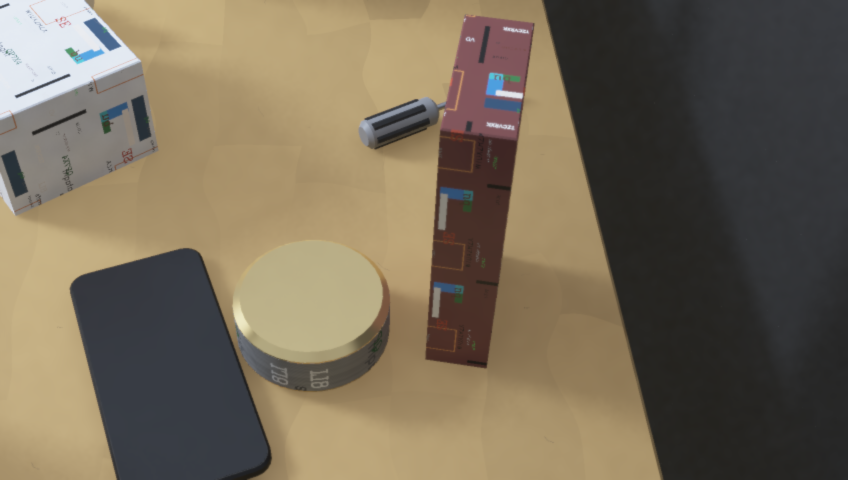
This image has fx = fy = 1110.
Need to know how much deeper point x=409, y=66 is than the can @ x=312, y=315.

19.3cm.

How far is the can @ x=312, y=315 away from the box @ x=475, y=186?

13.3cm.

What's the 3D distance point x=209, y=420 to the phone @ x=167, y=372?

3.9cm.

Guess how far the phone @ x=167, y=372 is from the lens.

59.6cm.

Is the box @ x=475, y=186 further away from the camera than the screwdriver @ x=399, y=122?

No.

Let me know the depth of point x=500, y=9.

83.3cm.

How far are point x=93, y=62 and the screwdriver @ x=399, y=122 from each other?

19.2cm.

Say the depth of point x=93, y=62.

66.0cm.

